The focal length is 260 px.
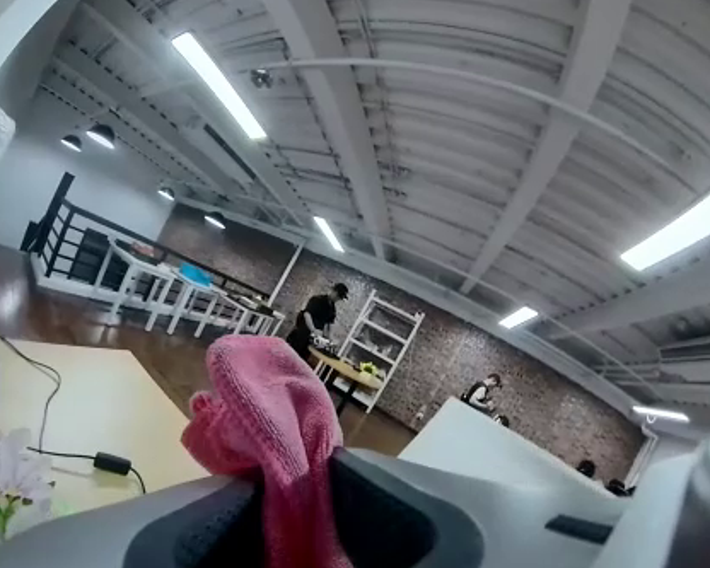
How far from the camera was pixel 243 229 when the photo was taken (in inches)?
216.86

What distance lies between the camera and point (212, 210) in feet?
16.785

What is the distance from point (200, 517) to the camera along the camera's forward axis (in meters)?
0.044

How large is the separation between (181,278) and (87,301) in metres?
1.318

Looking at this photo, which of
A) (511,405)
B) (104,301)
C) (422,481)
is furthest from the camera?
(511,405)

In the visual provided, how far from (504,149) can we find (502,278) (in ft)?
7.922

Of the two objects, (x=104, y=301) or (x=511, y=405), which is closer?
(x=104, y=301)

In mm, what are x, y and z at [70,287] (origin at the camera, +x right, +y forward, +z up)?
(-3458, 1999, 118)

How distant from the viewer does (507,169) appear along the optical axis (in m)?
2.293

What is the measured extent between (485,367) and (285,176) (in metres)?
4.969

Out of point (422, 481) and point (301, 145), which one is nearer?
point (422, 481)

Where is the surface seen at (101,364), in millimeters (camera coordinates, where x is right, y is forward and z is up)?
(-649, 438, -190)

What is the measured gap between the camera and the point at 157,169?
14.407 ft

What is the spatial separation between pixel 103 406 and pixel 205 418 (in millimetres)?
537

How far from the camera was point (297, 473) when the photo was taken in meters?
0.081

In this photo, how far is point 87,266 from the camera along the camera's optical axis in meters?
2.341

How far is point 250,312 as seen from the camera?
350.2cm
